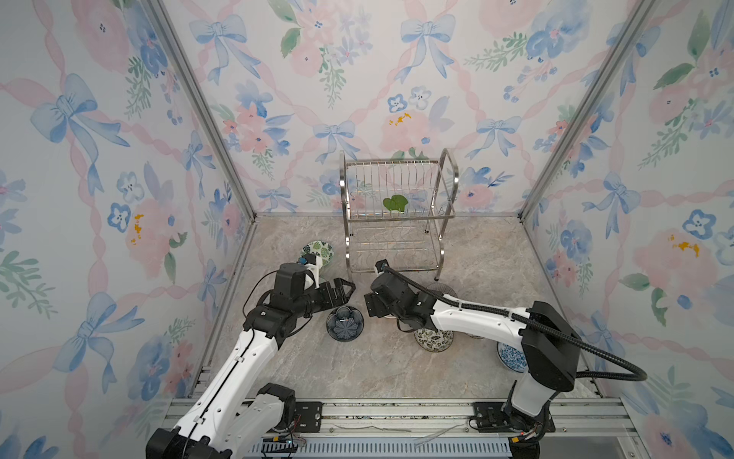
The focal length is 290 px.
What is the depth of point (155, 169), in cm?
70.3
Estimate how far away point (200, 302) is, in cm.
91.6
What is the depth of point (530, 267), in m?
1.066
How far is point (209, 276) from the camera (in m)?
0.956
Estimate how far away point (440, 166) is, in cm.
91.8
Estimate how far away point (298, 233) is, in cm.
117.0
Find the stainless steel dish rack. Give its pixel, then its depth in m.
(393, 209), 0.857 m
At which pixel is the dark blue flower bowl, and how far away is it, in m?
(345, 323), 0.908 m
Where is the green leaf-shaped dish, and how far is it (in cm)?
(397, 202), 88.1 cm
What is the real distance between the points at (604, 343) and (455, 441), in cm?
52.9
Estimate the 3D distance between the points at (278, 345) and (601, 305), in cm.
91.4
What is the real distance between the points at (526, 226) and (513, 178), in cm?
25.3
